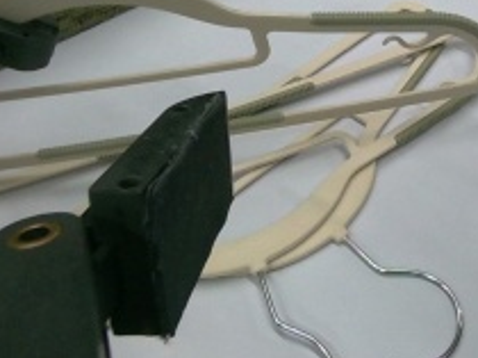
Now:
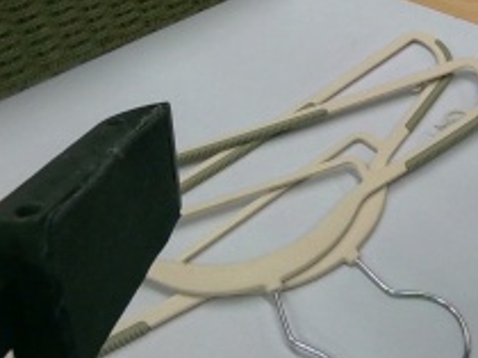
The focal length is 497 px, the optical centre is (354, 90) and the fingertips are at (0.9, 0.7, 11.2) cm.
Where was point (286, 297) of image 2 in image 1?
[272, 278]
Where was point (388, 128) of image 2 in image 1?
[377, 101]
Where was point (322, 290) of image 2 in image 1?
[309, 270]
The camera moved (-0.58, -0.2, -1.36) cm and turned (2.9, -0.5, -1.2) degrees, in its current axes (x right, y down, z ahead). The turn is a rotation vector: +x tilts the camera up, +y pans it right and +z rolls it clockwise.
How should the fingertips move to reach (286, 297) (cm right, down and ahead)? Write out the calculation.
Same point in image 1: (272, 278)
Lens distortion: small, but the shift is too small to rely on once the turn is undone
Estimated depth ≈ 25.7 cm
Right of the camera = (x − centre x) × depth ÷ focal length = (286 − 354) × 25.7 ÷ 497 = -3.5 cm
Down from the camera = (y − centre y) × depth ÷ focal length = (297 − 90) × 25.7 ÷ 497 = 10.7 cm
Offset = (right, down, depth) − fingertips = (-3.5, 10.7, 25.7) − (0.9, 0.7, 11.2) = (-4.4, 10.0, 14.5) cm
Would the fingertips close on that exact spot? no
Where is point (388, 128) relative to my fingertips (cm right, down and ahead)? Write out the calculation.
Same point in image 1: (377, 101)
Lens distortion: small
Corrected for the turn = (377, 101) rotated by (-2.9, 0.5, 1.2) degrees = (381, 127)
Disparity in x = 381 − 388 = -7 px, too small to triangulate
Estimated depth ≈ 35.9 cm
Right of the camera = (x − centre x) × depth ÷ focal length = (388 − 354) × 35.9 ÷ 497 = 2.5 cm
Down from the camera = (y − centre y) × depth ÷ focal length = (128 − 90) × 35.9 ÷ 497 = 2.7 cm
Offset = (right, down, depth) − fingertips = (2.5, 2.7, 35.9) − (0.9, 0.7, 11.2) = (1.6, 2.0, 24.7) cm
Would the fingertips close on that exact spot? no
